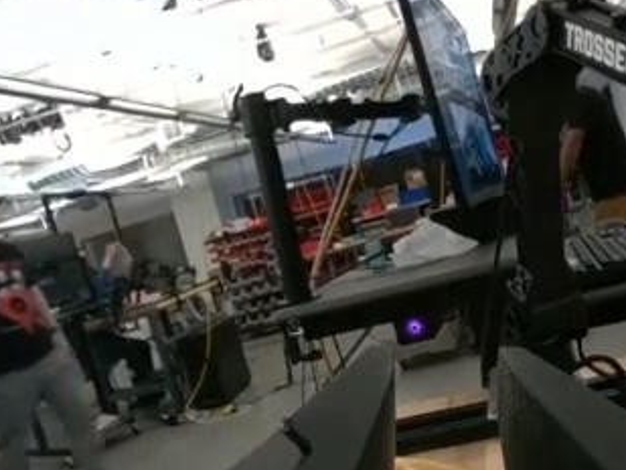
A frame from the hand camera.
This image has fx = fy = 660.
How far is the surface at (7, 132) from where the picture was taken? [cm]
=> 547.7 centimetres
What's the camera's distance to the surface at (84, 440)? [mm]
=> 3645 millimetres
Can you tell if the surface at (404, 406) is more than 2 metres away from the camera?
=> no
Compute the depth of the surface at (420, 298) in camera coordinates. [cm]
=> 111.3 centimetres
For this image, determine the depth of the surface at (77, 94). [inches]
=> 201.9 inches
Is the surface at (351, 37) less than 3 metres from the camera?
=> no
